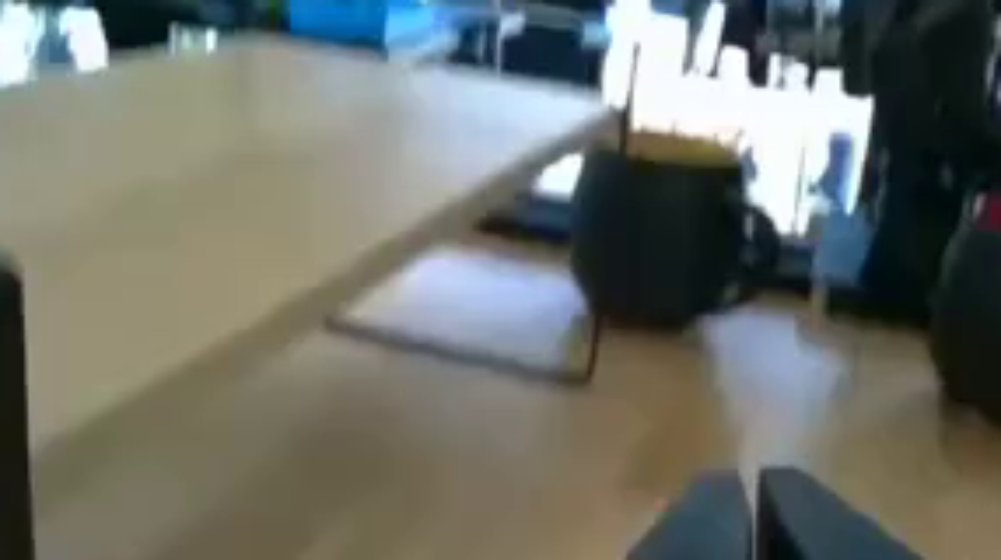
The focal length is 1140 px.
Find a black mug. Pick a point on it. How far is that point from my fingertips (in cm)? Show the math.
Where the fingertips would meet: at (741, 512), depth ≈ 11.0 cm
Black mug: at (677, 246), depth ≈ 63.8 cm
Ahead = object depth - fingertip depth = 63.8 - 11.0 = 52.8 cm
Right of the fingertips ≈ 1.3 cm
Down from the fingertips ≈ -5.7 cm
Distance = sqrt(ahead^2 + right^2 + down^2) = sqrt(52.8^2 + 1.3^2 + (-5.7)^2) = 53.1 cm
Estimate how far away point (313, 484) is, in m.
0.450
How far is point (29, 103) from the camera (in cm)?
37.2
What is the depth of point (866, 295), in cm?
74.1
